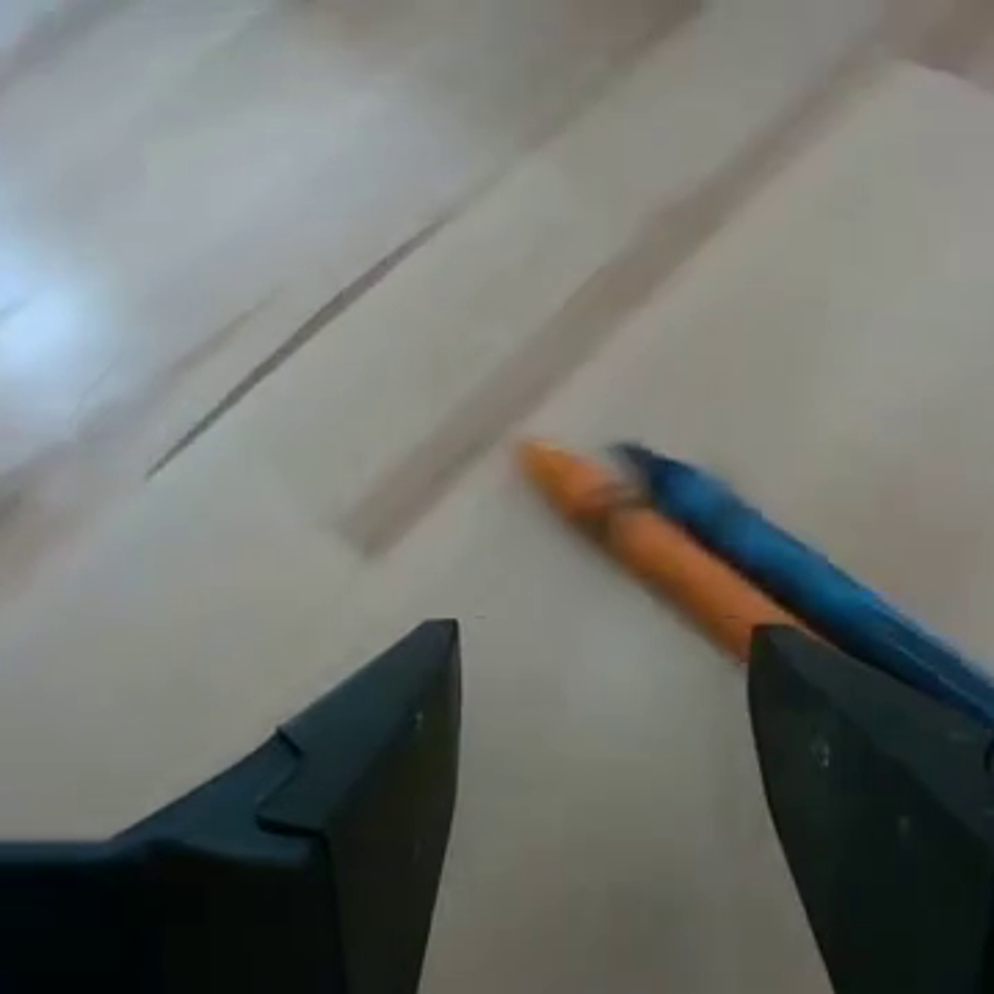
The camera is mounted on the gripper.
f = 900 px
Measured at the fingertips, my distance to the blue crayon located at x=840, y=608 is 40 mm.
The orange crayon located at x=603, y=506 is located 36 mm from the end effector's fingertips.
